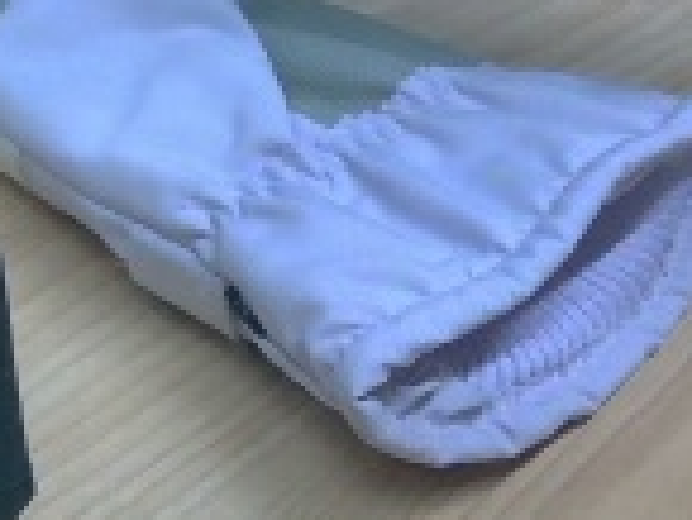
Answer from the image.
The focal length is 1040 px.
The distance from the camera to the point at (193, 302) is 19.2 cm.
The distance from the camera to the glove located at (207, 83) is 21.0 cm.
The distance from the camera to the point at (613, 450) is 17.4 cm.
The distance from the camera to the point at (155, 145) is 19.9 cm.
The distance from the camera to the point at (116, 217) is 19.8 cm.
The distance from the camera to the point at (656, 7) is 33.3 cm.
